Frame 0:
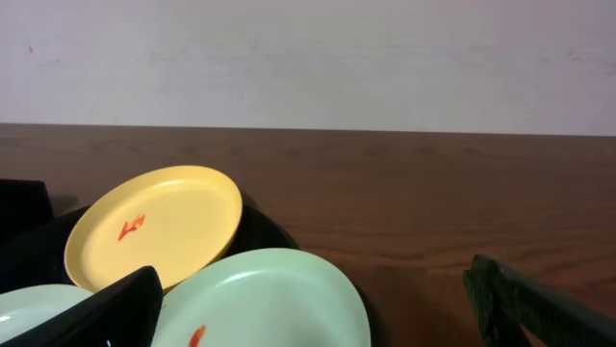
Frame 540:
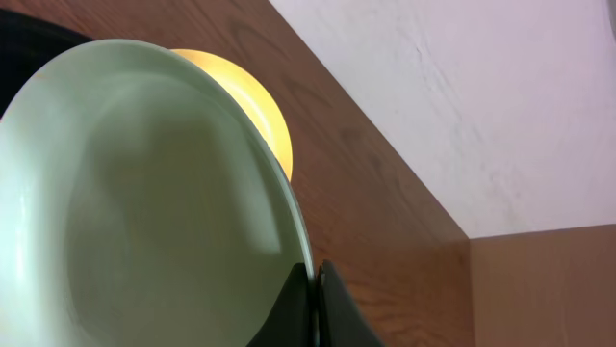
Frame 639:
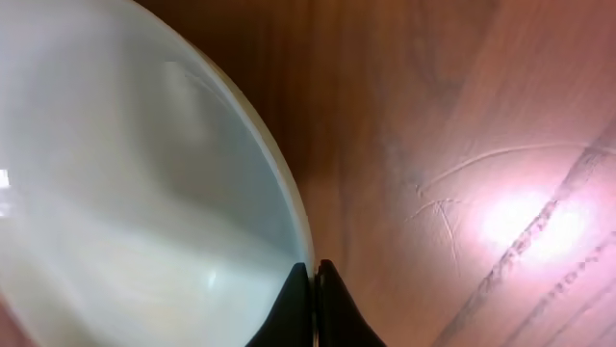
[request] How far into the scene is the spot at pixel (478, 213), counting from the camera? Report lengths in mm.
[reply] ~119 mm
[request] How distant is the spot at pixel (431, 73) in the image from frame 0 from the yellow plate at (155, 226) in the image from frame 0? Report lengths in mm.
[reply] ~498 mm
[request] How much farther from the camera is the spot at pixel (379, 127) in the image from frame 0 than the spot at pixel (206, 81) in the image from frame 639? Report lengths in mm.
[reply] 500 mm
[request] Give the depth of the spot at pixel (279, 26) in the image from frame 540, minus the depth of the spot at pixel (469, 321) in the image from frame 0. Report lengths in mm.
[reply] 224 mm
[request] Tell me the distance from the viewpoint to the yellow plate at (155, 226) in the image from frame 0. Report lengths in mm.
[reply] ~359 mm
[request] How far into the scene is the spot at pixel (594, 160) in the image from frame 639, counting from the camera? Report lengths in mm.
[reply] ~106 mm
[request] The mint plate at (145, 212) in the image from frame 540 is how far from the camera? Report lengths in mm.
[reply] ~141 mm
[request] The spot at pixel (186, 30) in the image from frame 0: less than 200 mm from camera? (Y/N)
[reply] N
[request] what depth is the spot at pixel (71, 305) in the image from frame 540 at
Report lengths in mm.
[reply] ~153 mm
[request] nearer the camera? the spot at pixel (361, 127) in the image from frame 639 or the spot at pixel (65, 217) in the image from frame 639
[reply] the spot at pixel (361, 127) in the image from frame 639
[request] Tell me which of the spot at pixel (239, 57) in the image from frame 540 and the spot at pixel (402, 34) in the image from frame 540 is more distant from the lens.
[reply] the spot at pixel (402, 34) in the image from frame 540
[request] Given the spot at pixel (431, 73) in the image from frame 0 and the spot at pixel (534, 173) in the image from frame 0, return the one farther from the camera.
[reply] the spot at pixel (431, 73) in the image from frame 0
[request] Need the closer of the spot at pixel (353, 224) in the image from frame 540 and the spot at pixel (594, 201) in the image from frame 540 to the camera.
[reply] the spot at pixel (353, 224) in the image from frame 540
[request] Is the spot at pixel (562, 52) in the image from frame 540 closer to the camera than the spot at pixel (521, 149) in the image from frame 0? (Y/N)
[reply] Y
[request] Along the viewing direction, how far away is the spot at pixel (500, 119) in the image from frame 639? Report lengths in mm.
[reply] ~108 mm
